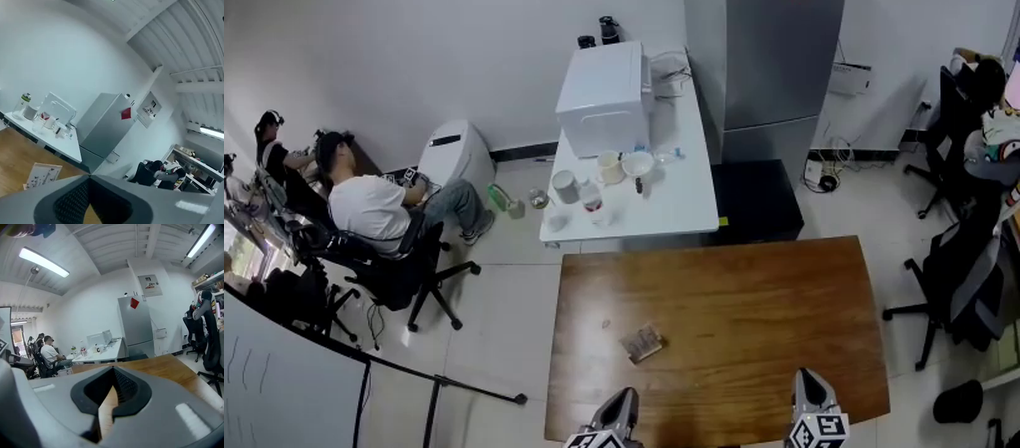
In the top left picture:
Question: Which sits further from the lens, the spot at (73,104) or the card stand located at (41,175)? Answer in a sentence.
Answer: I think the spot at (73,104).

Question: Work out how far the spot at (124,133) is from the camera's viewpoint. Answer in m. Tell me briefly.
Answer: Somewhere near 1.43m.

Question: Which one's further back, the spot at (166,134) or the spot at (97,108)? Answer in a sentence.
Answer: The spot at (166,134) is deeper.

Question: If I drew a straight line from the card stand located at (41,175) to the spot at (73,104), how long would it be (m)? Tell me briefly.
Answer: About 1.47m, straight-line.

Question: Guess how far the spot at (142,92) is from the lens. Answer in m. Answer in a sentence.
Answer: The spot at (142,92) sits about 2.05m away.

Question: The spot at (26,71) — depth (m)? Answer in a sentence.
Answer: I'd estimate 1.20m.

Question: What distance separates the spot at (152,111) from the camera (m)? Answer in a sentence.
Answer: It's about 2.07m away.

